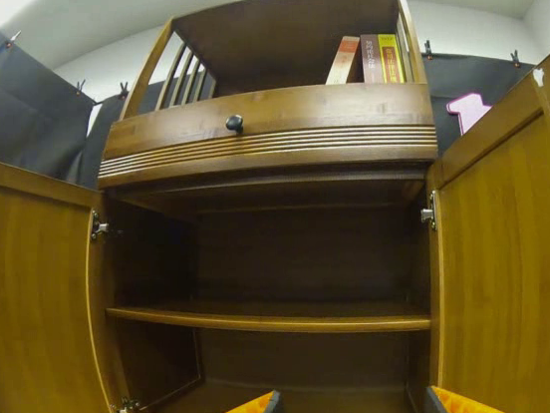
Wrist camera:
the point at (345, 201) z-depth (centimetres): 62.9
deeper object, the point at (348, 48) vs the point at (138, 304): point at (348, 48)
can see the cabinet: Yep
